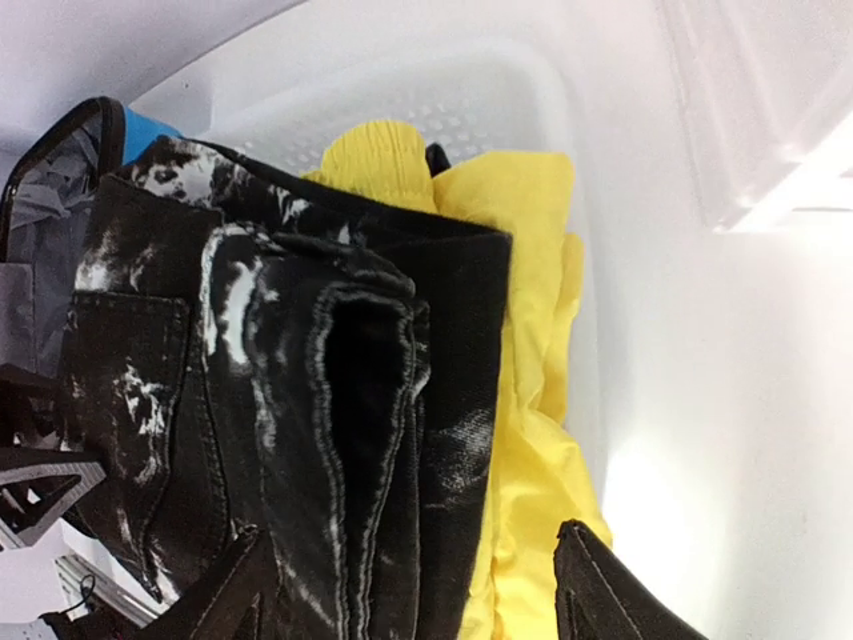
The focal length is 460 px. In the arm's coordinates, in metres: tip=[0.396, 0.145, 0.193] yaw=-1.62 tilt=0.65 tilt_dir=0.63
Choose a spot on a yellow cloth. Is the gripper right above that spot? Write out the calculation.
Yellow cloth: at (516, 192)
Spot straight below the gripper: (478, 492)
Error right in the image ~ 0.009 m
Error up in the image ~ 0.098 m
Image right, in the arm's axes = (cos(yaw), sin(yaw)) = (cos(-1.62), sin(-1.62)) = (-0.049, -0.999)
Image up, in the arm's axes = (-sin(yaw), cos(yaw)) = (0.999, -0.049)
Move = error right * image right + error up * image up = 0.009 * (-0.049, -0.999) + 0.098 * (0.999, -0.049) = (0.097, -0.014) m
New position = tip + move = (0.396, 0.145) + (0.097, -0.014) = (0.493, 0.131) m
Distance to move = sqrt(0.097**2 + (-0.014)**2) = 0.098 m
Lined up (within 0.02 m)? 0.098 >= 0.02, so no
